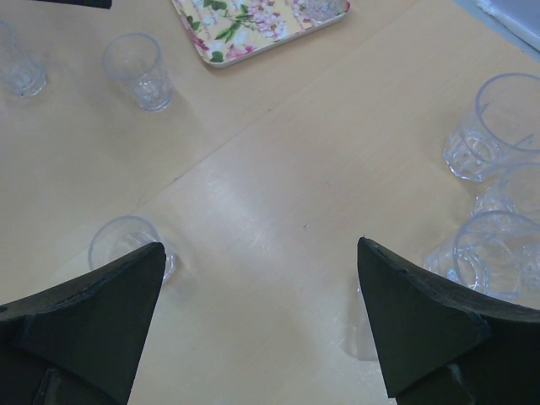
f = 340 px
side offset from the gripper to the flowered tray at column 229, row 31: Left: 5 centimeters
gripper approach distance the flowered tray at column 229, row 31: 39 centimeters
